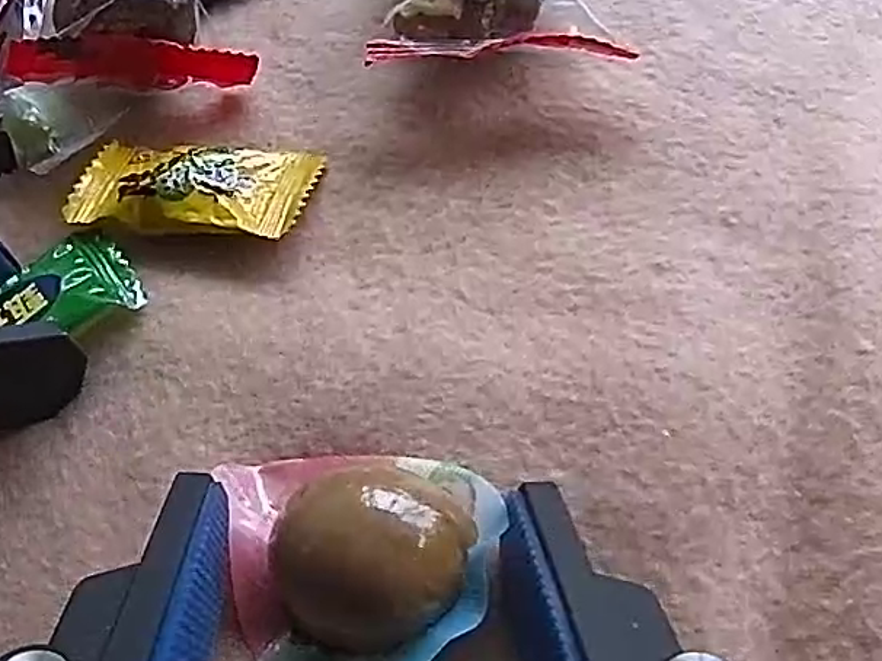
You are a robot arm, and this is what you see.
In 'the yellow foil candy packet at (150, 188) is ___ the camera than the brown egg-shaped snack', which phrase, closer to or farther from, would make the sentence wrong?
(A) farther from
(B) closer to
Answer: B
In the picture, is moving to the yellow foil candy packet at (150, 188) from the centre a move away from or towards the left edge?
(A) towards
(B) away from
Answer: A
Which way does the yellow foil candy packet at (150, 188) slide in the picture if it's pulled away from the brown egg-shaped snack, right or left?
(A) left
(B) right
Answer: A
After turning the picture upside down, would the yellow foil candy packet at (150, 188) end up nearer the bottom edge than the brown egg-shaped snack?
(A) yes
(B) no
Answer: A
